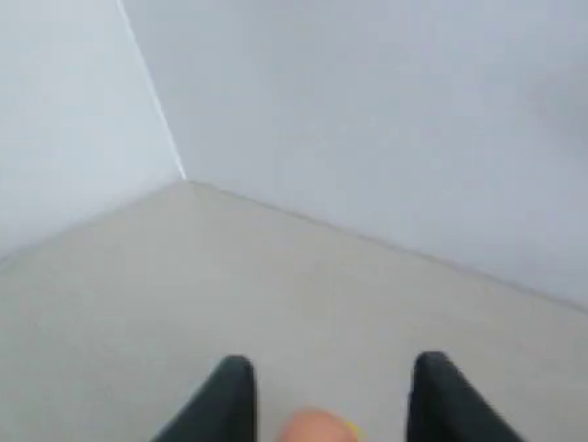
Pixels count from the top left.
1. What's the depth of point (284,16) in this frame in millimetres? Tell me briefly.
Approximately 534mm.
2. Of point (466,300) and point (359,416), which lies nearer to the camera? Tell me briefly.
Point (359,416) is in front.
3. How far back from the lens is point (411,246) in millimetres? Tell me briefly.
Its depth is about 532mm.
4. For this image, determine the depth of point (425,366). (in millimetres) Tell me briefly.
Its depth is about 108mm.
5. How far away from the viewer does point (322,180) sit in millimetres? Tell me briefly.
Roughly 599mm from the viewpoint.
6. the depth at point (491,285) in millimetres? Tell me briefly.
464mm from the camera.
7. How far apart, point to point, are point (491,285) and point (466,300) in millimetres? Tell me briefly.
~24mm
